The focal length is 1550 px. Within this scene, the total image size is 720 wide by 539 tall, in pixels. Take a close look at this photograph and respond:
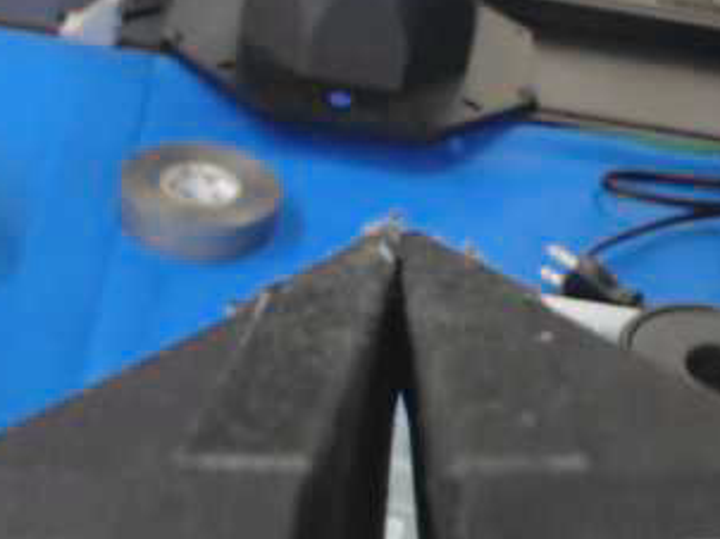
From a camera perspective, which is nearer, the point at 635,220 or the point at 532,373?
the point at 532,373

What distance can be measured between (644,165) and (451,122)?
9.6cm

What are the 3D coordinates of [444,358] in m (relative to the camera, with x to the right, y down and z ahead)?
(0.006, 0.006, 0.105)

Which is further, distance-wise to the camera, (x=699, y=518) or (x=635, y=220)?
(x=635, y=220)

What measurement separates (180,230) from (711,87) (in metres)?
0.329

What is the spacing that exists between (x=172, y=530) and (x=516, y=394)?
0.027 m

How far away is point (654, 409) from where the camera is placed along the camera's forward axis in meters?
0.102

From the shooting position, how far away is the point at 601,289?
2.044 ft

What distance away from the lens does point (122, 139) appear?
729 mm

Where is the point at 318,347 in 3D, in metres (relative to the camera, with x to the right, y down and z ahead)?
(-0.003, 0.005, 0.110)

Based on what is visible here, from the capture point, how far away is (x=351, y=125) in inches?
28.47

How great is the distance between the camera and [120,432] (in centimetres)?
10.0

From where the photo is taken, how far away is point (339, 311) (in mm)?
120

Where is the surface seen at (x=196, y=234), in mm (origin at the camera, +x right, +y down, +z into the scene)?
(-67, -14, 640)

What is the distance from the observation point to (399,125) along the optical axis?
72.3 centimetres

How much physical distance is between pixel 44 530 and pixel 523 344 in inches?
1.65

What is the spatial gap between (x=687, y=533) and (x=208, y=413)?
33mm

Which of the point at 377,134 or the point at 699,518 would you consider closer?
the point at 699,518

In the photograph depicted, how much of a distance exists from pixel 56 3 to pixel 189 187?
0.235 metres

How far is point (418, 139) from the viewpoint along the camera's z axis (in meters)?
0.723

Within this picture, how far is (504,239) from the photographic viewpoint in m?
0.675
